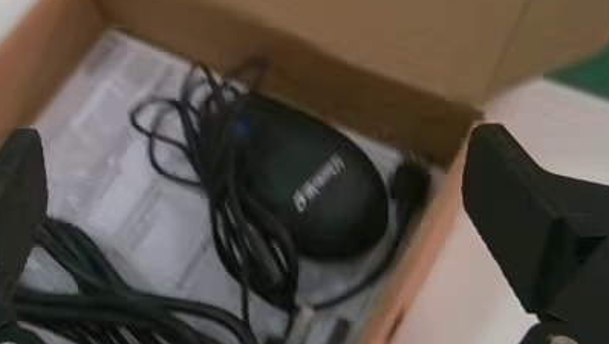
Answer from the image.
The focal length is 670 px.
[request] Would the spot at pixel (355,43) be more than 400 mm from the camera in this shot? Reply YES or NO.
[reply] NO.
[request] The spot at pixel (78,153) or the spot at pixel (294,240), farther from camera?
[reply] The farther one is the spot at pixel (78,153).
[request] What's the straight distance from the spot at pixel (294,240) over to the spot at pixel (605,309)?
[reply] My estimate is 203 mm.
